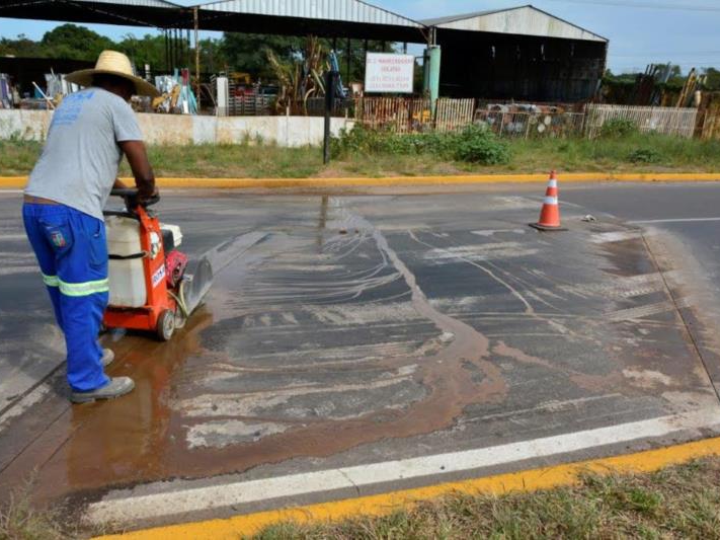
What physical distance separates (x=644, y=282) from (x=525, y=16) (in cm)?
1966

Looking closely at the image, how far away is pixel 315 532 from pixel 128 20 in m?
25.4

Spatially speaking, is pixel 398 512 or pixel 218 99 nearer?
pixel 398 512

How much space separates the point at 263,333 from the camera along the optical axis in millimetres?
4518

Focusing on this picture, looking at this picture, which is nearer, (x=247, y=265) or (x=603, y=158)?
(x=247, y=265)

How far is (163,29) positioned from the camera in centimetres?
2425

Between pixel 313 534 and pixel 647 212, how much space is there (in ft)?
31.4

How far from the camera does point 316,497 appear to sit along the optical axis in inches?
106

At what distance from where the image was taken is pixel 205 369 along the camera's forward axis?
12.8 ft

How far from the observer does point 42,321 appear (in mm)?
4603

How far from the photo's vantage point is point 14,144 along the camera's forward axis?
46.8 feet

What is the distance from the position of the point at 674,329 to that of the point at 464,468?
2854 mm

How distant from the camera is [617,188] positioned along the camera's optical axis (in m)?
13.3

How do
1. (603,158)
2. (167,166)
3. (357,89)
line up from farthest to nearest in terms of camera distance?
(357,89) → (603,158) → (167,166)

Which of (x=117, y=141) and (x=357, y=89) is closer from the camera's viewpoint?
(x=117, y=141)

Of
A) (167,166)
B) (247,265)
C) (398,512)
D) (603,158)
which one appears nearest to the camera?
(398,512)

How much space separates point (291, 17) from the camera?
814 inches

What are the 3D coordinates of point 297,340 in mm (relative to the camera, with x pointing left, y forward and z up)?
(458, 4401, -517)

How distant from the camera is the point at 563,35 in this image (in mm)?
23536

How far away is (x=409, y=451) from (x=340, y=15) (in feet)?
65.6

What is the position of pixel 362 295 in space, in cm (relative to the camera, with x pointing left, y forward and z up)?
(-2, 544, -23)

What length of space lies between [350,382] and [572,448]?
1.35 m

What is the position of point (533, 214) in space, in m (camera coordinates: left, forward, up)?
(-2.74, 9.56, 0.88)
